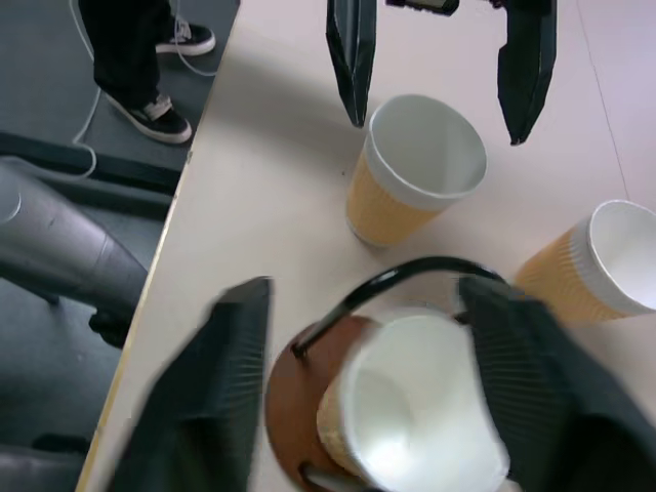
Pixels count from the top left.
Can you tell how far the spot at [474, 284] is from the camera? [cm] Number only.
9.9

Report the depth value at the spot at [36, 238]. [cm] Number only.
38.1

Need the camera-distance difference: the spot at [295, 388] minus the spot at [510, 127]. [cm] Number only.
4.5

